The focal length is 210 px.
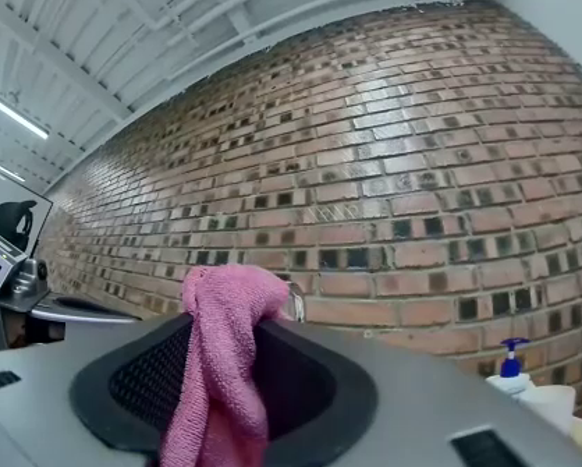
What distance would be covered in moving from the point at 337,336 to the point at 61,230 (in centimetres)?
245.7

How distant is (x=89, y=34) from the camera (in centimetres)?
82.9

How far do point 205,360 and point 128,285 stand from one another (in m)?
0.89

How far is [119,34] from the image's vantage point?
0.96 metres

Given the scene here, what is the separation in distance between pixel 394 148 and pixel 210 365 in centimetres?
66.6

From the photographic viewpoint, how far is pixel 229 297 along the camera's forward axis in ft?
0.32

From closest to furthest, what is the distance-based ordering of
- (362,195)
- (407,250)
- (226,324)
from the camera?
(226,324) → (407,250) → (362,195)

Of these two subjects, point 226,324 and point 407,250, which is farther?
point 407,250

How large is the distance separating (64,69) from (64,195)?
5.200 feet

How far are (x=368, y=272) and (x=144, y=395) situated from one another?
0.50 m

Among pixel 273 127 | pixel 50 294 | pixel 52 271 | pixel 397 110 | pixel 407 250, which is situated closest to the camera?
pixel 50 294

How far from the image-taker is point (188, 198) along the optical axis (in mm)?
768

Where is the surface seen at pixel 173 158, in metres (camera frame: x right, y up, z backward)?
(-0.597, 0.394, -0.929)

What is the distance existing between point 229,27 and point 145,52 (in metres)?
0.85

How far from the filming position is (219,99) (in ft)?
3.27

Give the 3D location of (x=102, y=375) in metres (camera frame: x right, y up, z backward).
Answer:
(-0.049, -0.043, -0.038)

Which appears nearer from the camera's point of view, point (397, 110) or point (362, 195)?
point (362, 195)

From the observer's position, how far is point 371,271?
0.50m

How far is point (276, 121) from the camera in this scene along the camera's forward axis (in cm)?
76.9

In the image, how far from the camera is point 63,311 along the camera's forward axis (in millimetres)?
104

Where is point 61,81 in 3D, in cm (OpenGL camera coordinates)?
(-253.0, 179.3, -110.2)

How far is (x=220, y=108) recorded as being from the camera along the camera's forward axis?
0.95 metres

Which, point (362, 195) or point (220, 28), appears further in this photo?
point (220, 28)
